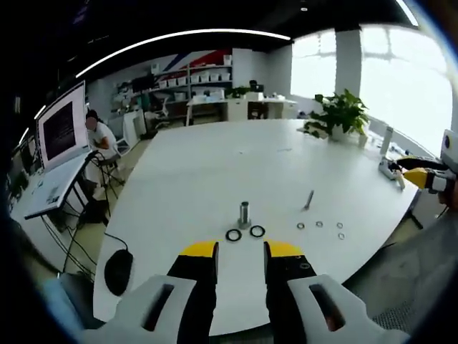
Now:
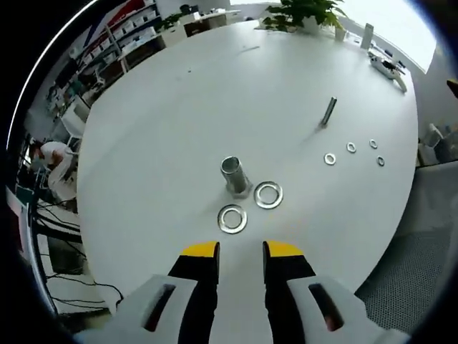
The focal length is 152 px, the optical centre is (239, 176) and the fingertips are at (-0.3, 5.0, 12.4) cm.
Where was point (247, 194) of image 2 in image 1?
[247, 228]
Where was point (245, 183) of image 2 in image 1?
[247, 219]
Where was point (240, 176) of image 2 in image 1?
[247, 212]
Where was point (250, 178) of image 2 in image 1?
[251, 221]
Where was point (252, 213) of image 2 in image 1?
[246, 237]
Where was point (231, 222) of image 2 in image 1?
[233, 237]
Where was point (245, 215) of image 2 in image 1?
[242, 236]
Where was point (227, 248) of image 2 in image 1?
[226, 252]
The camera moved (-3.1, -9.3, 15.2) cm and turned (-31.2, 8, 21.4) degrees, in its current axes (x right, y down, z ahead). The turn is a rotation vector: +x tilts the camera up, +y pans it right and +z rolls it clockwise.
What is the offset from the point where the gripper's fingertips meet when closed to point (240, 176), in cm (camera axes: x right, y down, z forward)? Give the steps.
In image 1: (247, 212)
Lens distortion: small
With the camera's turn undone = (247, 212) rotated by (31.2, -8, -21.4) degrees = (223, 127)
Parallax in y = 127 - 176 = -49 px
Pixels from centre = 127 - 176 = -49 px
Depth = (focal length · move down - pixels from centre · move ahead) / parallax = (152 · (-9.3) - (-49) · 15.2) / (-49) = (-1413.6 - (-744.8)) / (-49) = -668.8 / (-49) = 13.6 cm
Right of the camera = (x - centre x) · depth / focal length = (240 - 239) · 13.6 / 152 = 0.1 cm
Down from the camera = (y - centre y) · depth / focal length = (176 - 176) · 13.6 / 152 = 0.0 cm
From the fingertips = (right, down, depth) - fingertips = (0.1, 0.0, 13.6) - (-0.3, 5.0, 12.4) = (0.4, -5.0, 1.2) cm
Between the fingers? no
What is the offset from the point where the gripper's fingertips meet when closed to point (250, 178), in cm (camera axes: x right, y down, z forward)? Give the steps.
In image 1: (251, 221)
Lens distortion: too large to triangulate
Depth by eye ≈ 19.2 cm
Right of the camera = (x - centre x) · depth / focal length = (250 - 239) · 19.2 / 152 = 1.4 cm
Down from the camera = (y - centre y) · depth / focal length = (178 - 176) · 19.2 / 152 = 0.3 cm
From the fingertips = (right, down, depth) - fingertips = (1.4, 0.3, 19.2) - (-0.3, 5.0, 12.4) = (1.7, -4.7, 6.8) cm
Between the fingers? no
